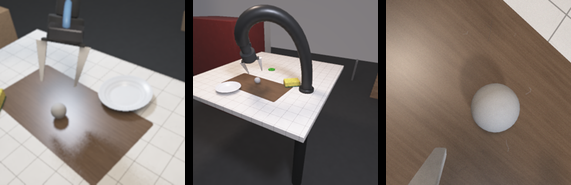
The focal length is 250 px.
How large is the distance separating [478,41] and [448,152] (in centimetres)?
10.1

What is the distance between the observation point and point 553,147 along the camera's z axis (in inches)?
9.28

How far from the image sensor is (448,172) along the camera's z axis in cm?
21.7

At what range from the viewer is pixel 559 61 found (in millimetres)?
239

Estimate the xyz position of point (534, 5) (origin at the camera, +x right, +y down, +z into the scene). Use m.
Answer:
(0.053, -0.081, 0.236)

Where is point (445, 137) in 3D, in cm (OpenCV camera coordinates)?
(-2.9, 3.9, 21.8)

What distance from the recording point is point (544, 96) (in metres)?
0.235

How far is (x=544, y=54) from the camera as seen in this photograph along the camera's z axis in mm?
236

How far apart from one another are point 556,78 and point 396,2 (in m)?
0.158

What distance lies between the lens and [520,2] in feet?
0.766

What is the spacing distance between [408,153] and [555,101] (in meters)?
0.140

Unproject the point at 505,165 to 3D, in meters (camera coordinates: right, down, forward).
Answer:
(0.024, 0.065, 0.227)

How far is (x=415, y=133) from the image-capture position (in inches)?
8.39

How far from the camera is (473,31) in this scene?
0.224 m

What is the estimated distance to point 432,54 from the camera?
0.217m
